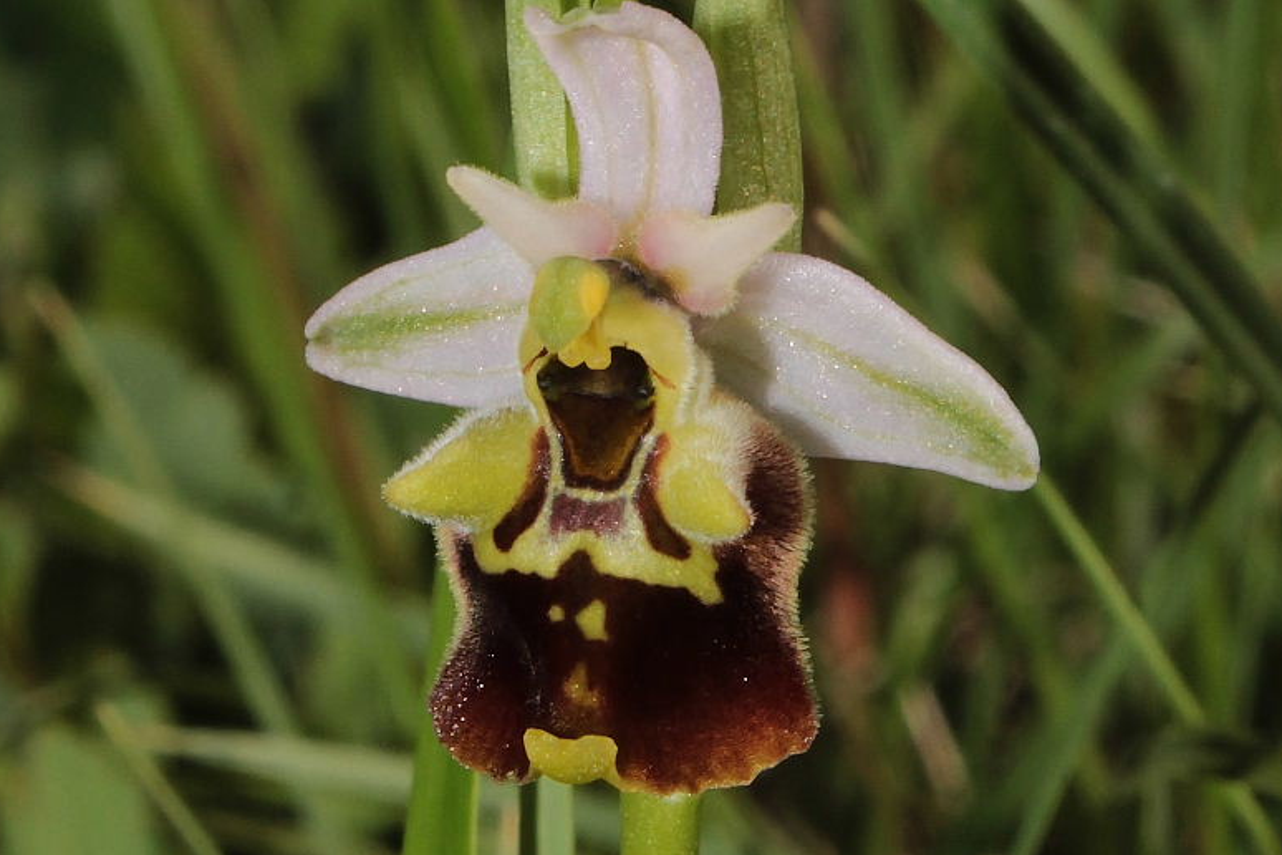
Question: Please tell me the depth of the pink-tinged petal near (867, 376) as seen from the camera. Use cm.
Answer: approx. 13.3 cm

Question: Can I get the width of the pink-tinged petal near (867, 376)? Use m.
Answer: approx. 0.006 m

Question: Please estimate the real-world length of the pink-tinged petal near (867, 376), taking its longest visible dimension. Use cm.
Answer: approx. 1.2 cm

